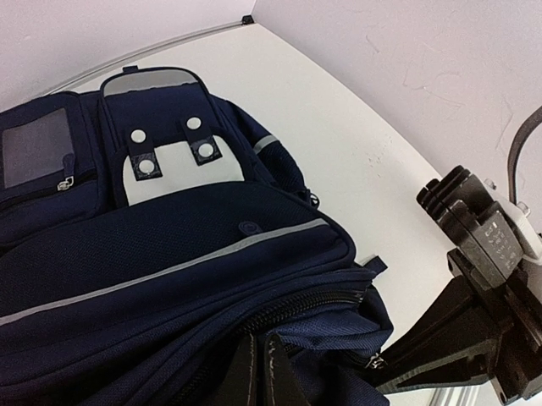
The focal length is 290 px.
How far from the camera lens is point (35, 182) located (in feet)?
0.669

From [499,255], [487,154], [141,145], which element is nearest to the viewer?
[499,255]

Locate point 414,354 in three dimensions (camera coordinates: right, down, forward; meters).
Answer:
(0.085, 0.088, 0.130)

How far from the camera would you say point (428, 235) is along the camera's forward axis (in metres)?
0.455

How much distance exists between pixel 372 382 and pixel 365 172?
0.384 metres

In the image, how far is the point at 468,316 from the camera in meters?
0.118

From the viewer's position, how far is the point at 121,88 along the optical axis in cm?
26.6

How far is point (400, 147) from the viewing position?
0.557m

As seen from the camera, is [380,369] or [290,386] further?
[380,369]

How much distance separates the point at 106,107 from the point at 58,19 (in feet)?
0.702

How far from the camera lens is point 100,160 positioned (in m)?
0.231

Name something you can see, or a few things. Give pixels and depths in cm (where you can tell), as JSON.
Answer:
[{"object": "student bag", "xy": [170, 254]}, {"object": "black zipper", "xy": [313, 304], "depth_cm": 11.7}]

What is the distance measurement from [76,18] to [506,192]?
0.893 meters

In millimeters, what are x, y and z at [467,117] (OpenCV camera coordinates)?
(426, -167, 483)

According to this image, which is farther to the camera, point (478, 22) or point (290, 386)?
point (478, 22)

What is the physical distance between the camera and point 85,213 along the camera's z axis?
0.208 m

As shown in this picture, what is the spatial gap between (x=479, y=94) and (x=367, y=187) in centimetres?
32.5

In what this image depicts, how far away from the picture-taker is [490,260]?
0.084m
